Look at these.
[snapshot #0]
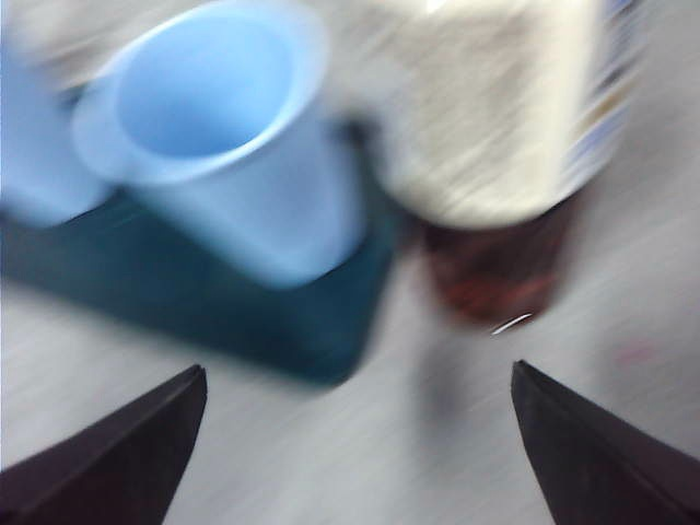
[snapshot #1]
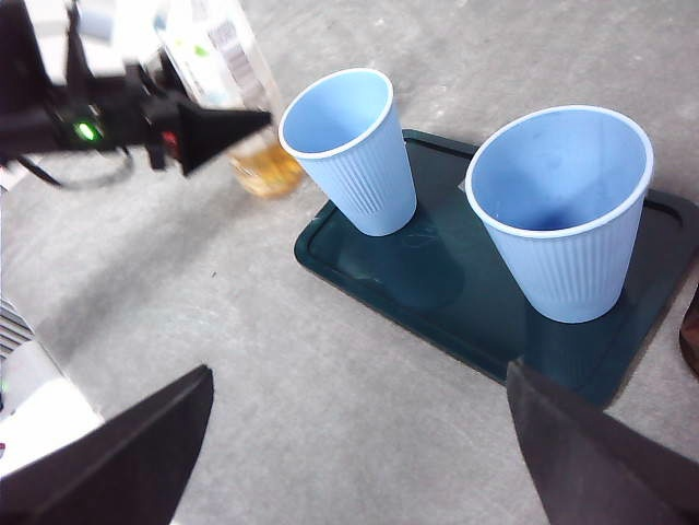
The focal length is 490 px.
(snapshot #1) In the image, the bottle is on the left.
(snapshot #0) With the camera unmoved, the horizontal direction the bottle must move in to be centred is left.
